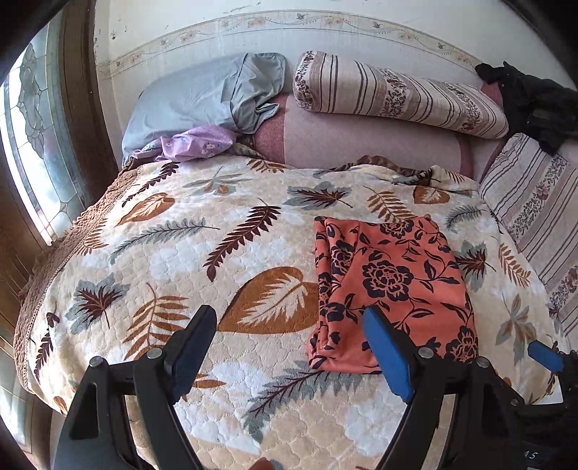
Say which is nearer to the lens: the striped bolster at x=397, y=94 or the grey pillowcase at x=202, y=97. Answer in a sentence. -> Pretty sure it's the striped bolster.
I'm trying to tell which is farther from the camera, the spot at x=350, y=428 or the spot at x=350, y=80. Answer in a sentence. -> The spot at x=350, y=80 lies farther out.
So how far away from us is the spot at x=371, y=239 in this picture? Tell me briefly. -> Estimated at 33.5 centimetres.
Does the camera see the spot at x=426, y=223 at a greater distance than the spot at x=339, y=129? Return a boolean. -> False
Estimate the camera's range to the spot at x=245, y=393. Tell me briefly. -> Around 20.3 centimetres.
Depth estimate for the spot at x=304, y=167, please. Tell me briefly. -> Estimated at 63.1 centimetres.
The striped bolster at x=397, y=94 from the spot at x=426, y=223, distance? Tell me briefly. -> Around 35.6 centimetres, point to point.
